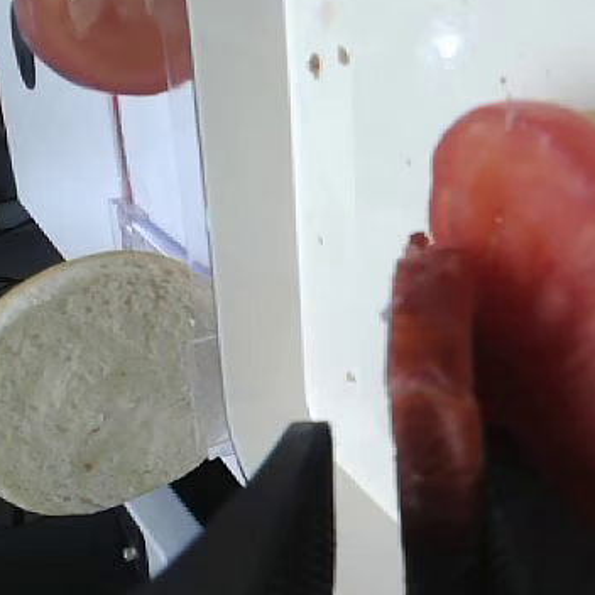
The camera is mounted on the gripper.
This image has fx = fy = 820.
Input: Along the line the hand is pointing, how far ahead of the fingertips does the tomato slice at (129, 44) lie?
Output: 0.139 m more.
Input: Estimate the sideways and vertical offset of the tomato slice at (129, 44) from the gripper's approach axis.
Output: Go 0.075 m left and 0.045 m up.
